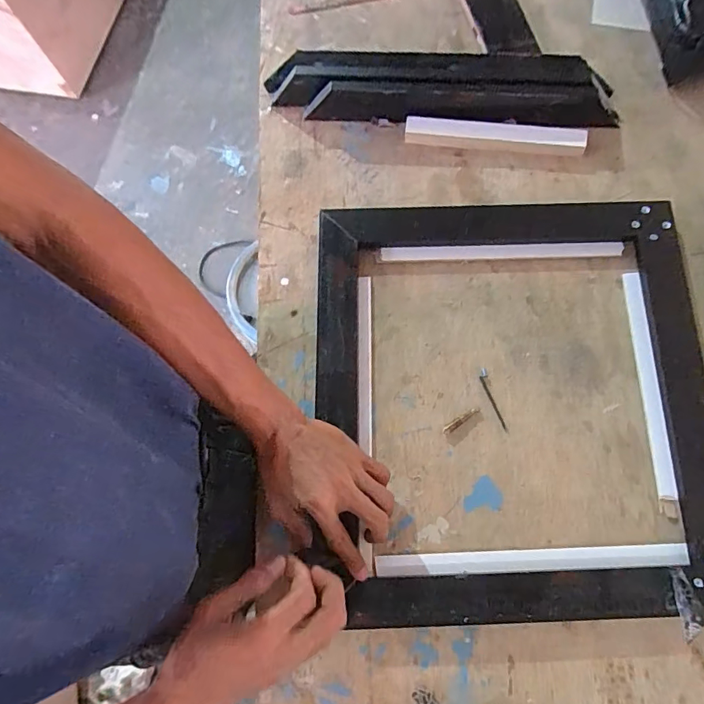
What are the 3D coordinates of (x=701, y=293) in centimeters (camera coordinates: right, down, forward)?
(39.9, -6.5, 47.7)

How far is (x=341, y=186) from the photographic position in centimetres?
60.0

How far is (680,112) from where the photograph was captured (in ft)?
1.84

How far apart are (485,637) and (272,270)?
466 millimetres

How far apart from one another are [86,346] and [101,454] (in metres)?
0.07

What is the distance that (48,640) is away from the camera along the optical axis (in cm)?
28.5

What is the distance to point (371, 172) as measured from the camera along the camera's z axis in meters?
0.60

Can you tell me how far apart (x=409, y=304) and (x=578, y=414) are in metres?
0.23

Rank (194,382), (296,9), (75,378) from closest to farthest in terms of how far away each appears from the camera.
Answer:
1. (75,378)
2. (194,382)
3. (296,9)

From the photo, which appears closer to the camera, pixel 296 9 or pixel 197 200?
pixel 296 9

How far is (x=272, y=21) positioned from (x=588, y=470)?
0.73m

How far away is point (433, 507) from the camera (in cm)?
45.4

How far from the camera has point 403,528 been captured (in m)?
0.45

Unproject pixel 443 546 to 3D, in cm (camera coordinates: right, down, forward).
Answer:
(9.5, 20.1, 43.6)

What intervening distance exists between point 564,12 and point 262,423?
0.67 m

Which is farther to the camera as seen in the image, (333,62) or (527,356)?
(333,62)

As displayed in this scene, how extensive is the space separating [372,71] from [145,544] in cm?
57.5

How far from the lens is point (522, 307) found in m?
0.51

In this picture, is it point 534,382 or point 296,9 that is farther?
point 296,9

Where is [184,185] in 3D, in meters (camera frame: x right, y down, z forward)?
(-0.552, -0.548, 1.713)

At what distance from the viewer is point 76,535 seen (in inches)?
10.59

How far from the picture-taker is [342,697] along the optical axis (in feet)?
1.33

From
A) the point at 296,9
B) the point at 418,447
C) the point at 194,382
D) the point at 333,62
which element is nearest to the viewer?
the point at 194,382
